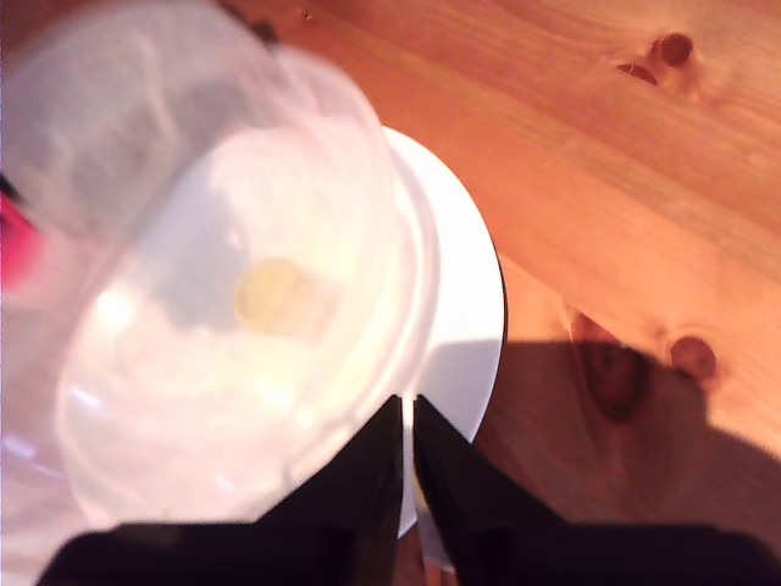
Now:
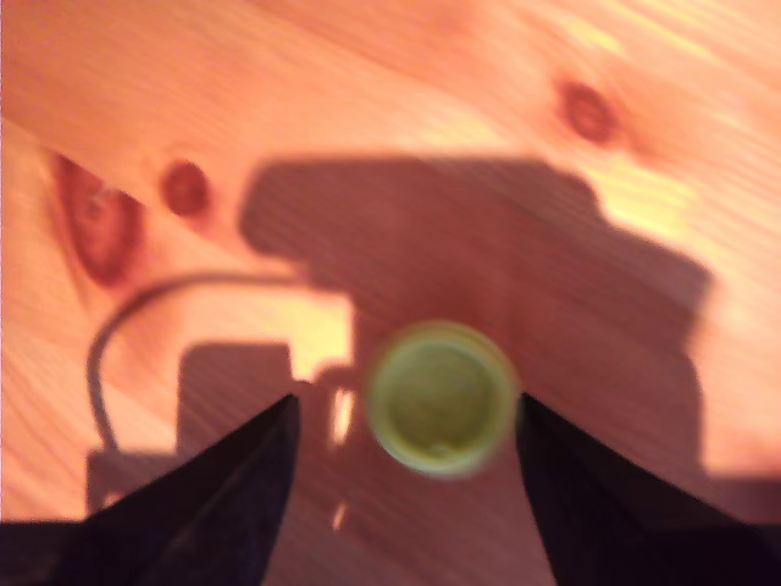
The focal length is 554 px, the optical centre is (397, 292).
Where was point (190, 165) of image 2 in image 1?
[699, 341]
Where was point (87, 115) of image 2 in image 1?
[609, 290]
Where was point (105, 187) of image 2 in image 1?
[622, 346]
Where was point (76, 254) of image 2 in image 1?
[589, 393]
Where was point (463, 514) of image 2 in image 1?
out of view
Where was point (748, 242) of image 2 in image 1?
out of view
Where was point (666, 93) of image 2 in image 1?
out of view
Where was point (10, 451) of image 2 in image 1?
hidden
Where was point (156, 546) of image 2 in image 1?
on the gripper
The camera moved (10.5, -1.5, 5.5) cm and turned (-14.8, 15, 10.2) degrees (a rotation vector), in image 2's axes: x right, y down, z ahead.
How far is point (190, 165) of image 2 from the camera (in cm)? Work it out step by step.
Same point in image 1: (699, 341)
Lens distortion: small
Corrected for the turn = (699, 341) rotated by (14.8, -15, -10.2) degrees = (526, 161)
Shift in x = 526 - 190 = 336 px
Pixels from centre = 526 - 397 = 129 px
Depth = (focal length * move right - pixels from centre * move ahead) / shift = (554 * 10.5 - 129 * 5.5) / 336 = (5817 - 709.5) / 336 = 5107.5 / 336 = 15.2 cm
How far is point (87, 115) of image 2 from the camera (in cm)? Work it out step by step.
Same point in image 1: (609, 290)
Lens distortion: small
Corrected for the turn = (609, 290) rotated by (14.8, -15, -10.2) degrees = (444, 123)
Shift in x = 444 - 87 = 357 px
Pixels from centre = 444 - 397 = 47 px
Depth = (focal length * move right - pixels from centre * move ahead) / shift = (554 * 10.5 - 47 * 5.5) / 357 = (5817 - 258.5) / 357 = 5558.5 / 357 = 15.6 cm
